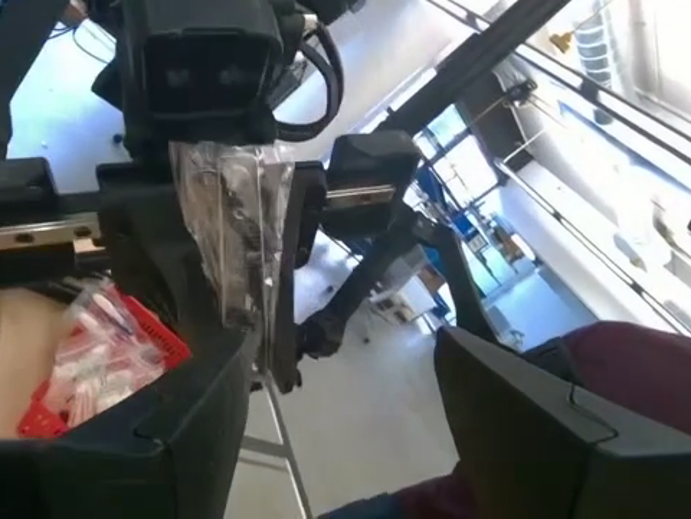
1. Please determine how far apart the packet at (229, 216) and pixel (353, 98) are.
roughly 4.78 m
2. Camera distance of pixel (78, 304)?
I'd say 0.49 m.
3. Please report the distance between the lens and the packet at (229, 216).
Looks like 0.14 m.
